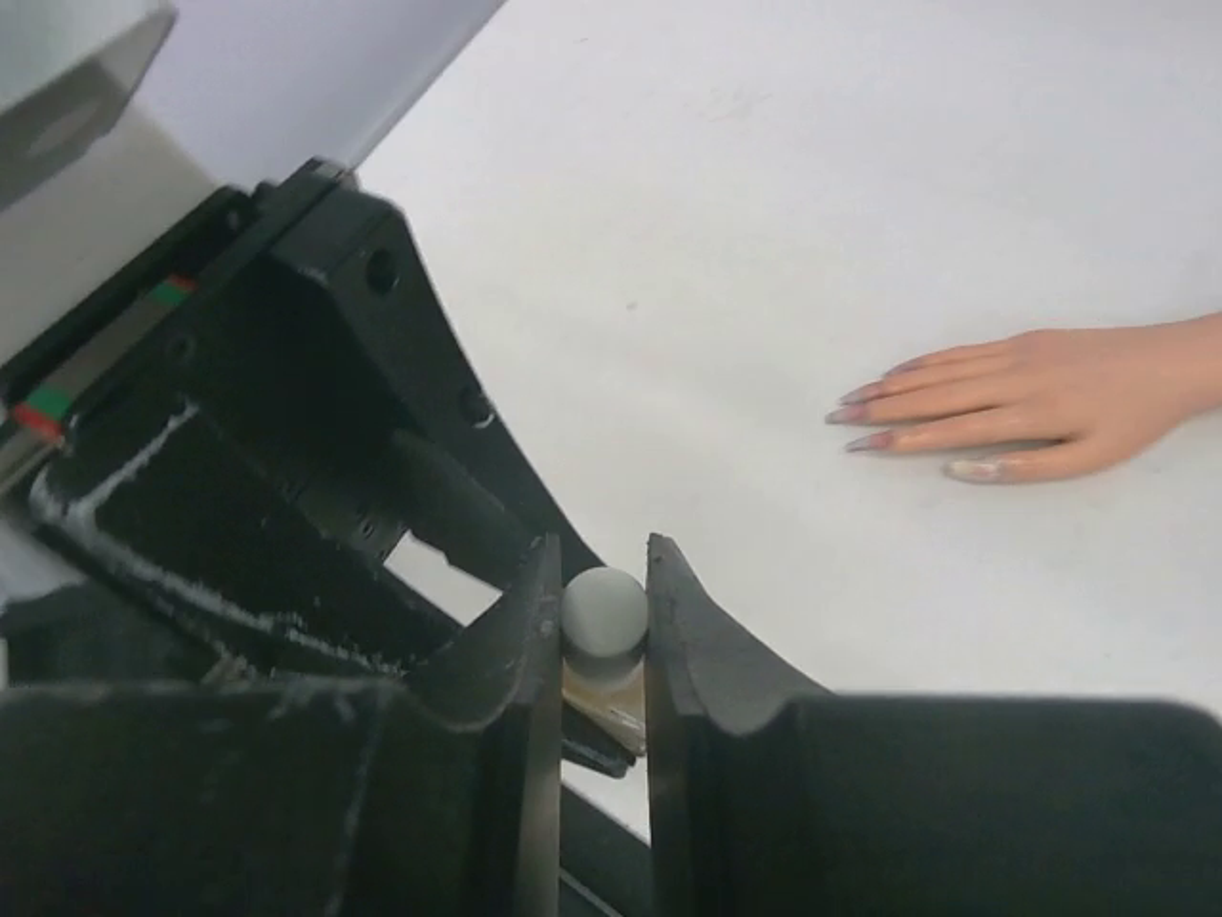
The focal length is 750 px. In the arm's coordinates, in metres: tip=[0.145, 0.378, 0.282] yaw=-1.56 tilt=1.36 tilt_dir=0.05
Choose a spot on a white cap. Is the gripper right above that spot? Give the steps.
White cap: pixel (608, 616)
Where the gripper would land: (716, 731)
Gap right in the picture: about 0.005 m (as if seen from straight overhead; perspective puts the point's pixel left of the landing spot)
Gap up in the picture: about -0.019 m (as if seen from straight overhead; perspective puts the point's pixel above the landing spot)
Picture right, in the arm's axes = (cos(yaw), sin(yaw)) = (cos(-1.56), sin(-1.56)) = (0.011, -1.000)
Picture up, in the arm's axes = (-sin(yaw), cos(yaw)) = (1.000, 0.011)
Move = gap right * picture right + gap up * picture up = 0.005 * (0.011, -1.000) + (-0.019) * (1.000, 0.011) = (-0.019, -0.005) m
Goal = tip + move = (0.145, 0.378) + (-0.019, -0.005) = (0.126, 0.373) m
Length of the move = sqrt((-0.019)^2 + (-0.005)^2) = 0.01965 m
Lined up (within 0.02 m)? 0.01965 < 0.02, so yes
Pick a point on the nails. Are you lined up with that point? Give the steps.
Nails: pixel (873, 440)
Where the gripper would land: (716, 731)
Gap right in the picture: about 0.099 m
Gap up in the picture: about 0.149 m
Picture right, in the arm's axes = (cos(yaw), sin(yaw)) = (cos(-1.56), sin(-1.56)) = (0.011, -1.000)
Picture up, in the arm's axes = (-sin(yaw), cos(yaw)) = (1.000, 0.011)
Move = gap right * picture right + gap up * picture up = 0.099 * (0.011, -1.000) + 0.149 * (1.000, 0.011) = (0.150, -0.097) m
Goal = tip + move = (0.145, 0.378) + (0.150, -0.097) = (0.295, 0.281) m
Length of the move = sqrt(0.150^2 + (-0.097)^2) = 0.179 m
Lined up (within 0.02 m)? 0.179 >= 0.02, so no
